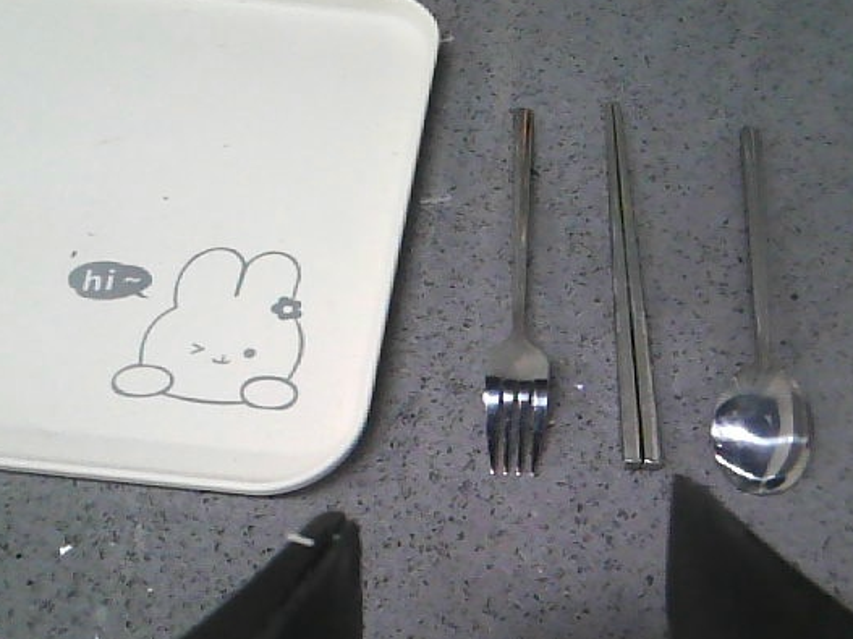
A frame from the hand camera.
Question: Give me the side offset to the spoon at [761, 382], measured from the fingertips. (in cm) Roughly is fine.
Answer: right by 10

Question: whats the distance gripper tips -> the fork at [521, 311]
(in cm) Roughly is fine. Digits only.
Answer: 21

Question: What's the approach distance from the fingertips to the spoon at [761, 382] in cm? Roughly is fine. Digits only.
Answer: 19

